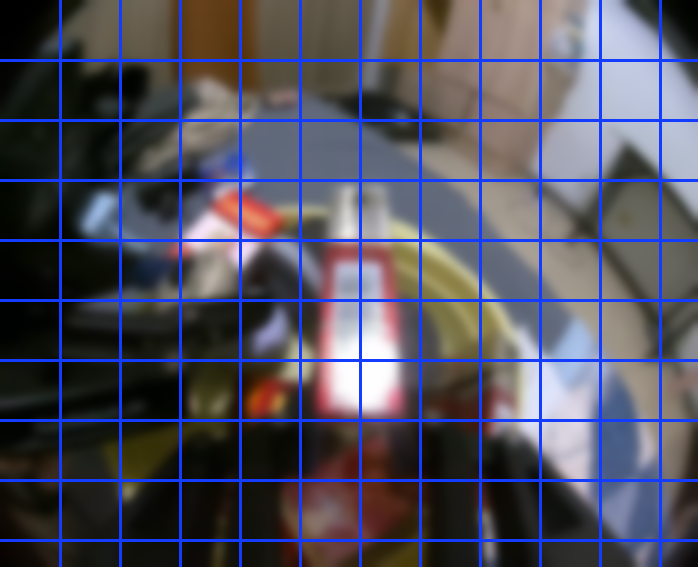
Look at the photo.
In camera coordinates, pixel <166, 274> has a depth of 105 mm.
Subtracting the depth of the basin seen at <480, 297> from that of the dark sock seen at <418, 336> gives -24 mm.
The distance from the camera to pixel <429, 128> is 1364 mm.
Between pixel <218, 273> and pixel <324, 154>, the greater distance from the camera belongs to pixel <324, 154>.
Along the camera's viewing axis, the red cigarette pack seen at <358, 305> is 85 mm out.
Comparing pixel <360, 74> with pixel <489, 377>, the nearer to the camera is pixel <489, 377>.
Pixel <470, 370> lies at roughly 120 mm from the camera.
